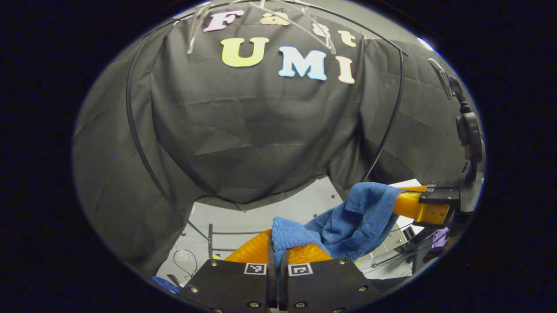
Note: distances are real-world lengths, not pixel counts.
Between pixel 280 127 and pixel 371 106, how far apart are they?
82.2 centimetres

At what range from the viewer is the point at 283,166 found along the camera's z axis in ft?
3.568

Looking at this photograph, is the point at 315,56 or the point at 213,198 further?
the point at 213,198

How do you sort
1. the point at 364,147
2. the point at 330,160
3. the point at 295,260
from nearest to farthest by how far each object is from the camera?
the point at 295,260, the point at 364,147, the point at 330,160

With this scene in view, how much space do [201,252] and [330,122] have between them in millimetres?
1453

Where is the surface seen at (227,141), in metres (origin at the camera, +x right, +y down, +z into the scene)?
(-0.330, -0.124, 0.867)

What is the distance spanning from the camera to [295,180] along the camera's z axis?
1.207 m

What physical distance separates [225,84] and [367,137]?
1183 millimetres

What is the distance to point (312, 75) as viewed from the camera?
0.824 metres

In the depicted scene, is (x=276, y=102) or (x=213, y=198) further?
(x=213, y=198)

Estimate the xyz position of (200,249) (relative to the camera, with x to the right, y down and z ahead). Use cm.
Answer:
(-51.1, 68.4, 61.3)

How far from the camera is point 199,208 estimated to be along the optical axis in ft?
3.095

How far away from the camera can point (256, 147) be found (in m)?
0.946

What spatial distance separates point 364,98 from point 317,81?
490 mm

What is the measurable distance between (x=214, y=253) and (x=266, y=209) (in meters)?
0.587

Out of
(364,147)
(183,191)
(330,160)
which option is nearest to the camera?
(183,191)

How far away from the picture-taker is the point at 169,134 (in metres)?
0.700

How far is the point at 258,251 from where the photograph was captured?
0.283ft

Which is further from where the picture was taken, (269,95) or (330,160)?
(330,160)

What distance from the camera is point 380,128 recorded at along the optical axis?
0.867 metres

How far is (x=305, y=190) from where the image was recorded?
1.321m

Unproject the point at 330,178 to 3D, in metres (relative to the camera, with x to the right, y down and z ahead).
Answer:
(0.569, 0.246, 1.413)

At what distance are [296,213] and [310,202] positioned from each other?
18.9 centimetres
